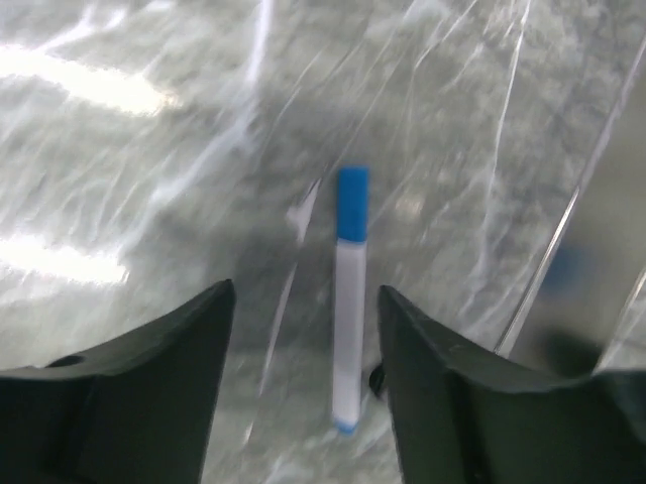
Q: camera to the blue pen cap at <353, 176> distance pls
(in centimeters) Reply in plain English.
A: The blue pen cap at <353, 176> has a depth from the camera of 15.2 cm.
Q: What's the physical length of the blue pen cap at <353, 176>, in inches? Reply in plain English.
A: Physically, the blue pen cap at <353, 176> is about 1.1 in in length.
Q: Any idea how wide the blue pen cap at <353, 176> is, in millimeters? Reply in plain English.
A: To fit around the blue pen cap at <353, 176>, the fingers should spread 12 mm.
